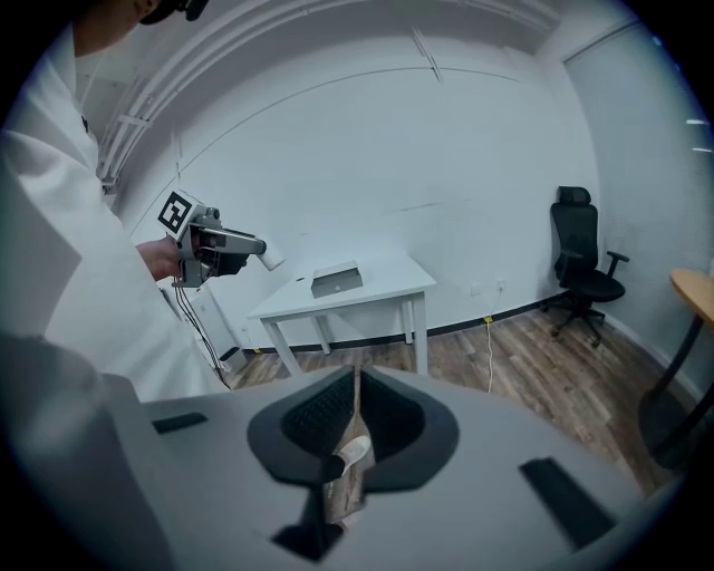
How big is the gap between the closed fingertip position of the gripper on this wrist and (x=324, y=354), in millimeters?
1479

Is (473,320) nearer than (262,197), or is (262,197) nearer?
(262,197)

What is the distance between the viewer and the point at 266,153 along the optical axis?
95.8 cm

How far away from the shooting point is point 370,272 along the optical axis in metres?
0.919

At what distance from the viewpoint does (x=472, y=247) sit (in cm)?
109.4

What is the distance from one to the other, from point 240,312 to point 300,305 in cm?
112.2

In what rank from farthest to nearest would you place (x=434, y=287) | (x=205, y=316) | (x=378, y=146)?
1. (x=205, y=316)
2. (x=378, y=146)
3. (x=434, y=287)

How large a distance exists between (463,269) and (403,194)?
2.309 feet

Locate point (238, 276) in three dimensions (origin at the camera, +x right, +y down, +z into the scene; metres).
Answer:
(-1.039, -0.071, 1.286)

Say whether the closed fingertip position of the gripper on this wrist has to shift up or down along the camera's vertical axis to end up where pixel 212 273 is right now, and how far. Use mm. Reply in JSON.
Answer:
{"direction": "up", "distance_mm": 71}

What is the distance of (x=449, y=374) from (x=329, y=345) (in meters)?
0.984

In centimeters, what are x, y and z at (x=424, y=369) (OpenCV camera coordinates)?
(35.6, 46.0, 81.9)

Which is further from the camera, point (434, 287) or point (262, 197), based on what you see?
point (262, 197)

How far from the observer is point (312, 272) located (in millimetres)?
1233

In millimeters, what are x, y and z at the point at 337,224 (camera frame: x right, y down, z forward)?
(-141, -407, 1113)

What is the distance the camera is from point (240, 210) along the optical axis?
1.106 metres

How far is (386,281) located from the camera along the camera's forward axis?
74.2cm

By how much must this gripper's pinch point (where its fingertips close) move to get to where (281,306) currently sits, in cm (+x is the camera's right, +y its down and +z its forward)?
(-35.0, 5.0, 64.0)

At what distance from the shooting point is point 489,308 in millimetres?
1245

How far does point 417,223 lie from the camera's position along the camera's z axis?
3.526 ft

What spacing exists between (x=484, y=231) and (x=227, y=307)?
2.319 meters

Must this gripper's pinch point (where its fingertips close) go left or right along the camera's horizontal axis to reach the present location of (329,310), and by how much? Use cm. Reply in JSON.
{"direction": "left", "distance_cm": 11.0}

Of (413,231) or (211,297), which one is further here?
(211,297)

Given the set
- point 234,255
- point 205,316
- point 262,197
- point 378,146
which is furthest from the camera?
point 205,316

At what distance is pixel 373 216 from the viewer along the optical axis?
1.081 meters

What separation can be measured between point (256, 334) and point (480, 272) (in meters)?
2.051

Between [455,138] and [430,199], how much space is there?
0.493m
